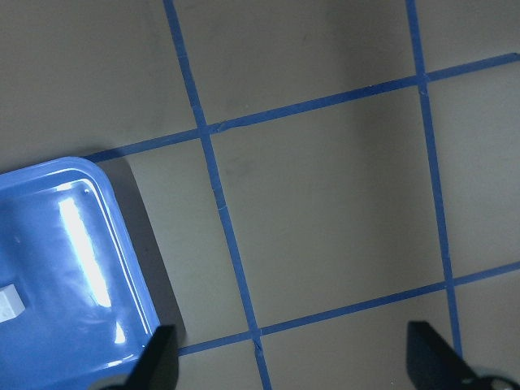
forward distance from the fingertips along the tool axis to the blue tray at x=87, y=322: 25.2 centimeters
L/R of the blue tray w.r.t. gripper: left
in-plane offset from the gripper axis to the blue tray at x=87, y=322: left by 20.9 centimeters, down by 11.5 centimeters
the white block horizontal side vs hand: left
